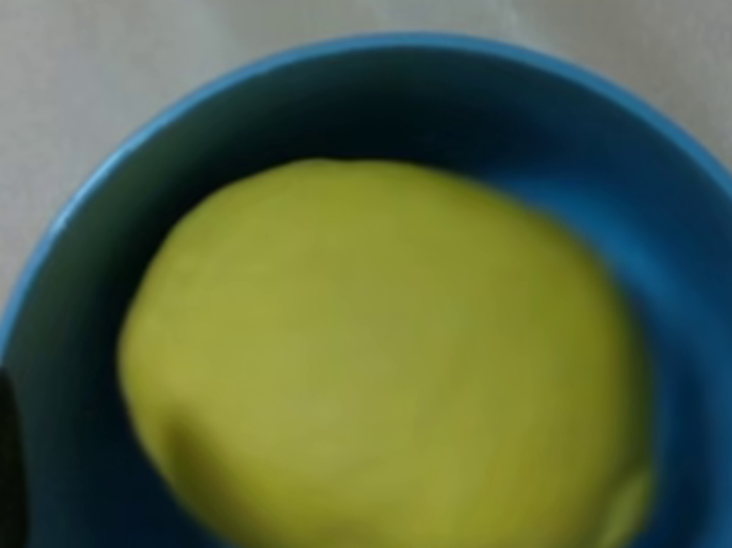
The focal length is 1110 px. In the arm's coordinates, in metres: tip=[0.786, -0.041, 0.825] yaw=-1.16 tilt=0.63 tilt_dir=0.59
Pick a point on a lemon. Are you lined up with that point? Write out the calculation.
Lemon: at (386, 371)
Spot straight below the gripper: (444, 427)
Gap right in the image ≈ -0.007 m
Gap up in the image ≈ 0.006 m
Image right, in the arm's axes = (cos(yaw), sin(yaw)) = (cos(-1.16), sin(-1.16)) = (0.399, -0.917)
Image up, in the arm's axes = (-sin(yaw), cos(yaw)) = (0.917, 0.399)
Move = gap right · image right + gap up · image up = -0.007 · (0.399, -0.917) + 0.006 · (0.917, 0.399) = (0.003, 0.009) m
New position = tip + move = (0.786, -0.041) + (0.003, 0.009) = (0.789, -0.032) m
Length of the move = √(0.003² + 0.009²) = 0.009 m
Lined up (within 0.02 m)? 0.009 < 0.02, so yes
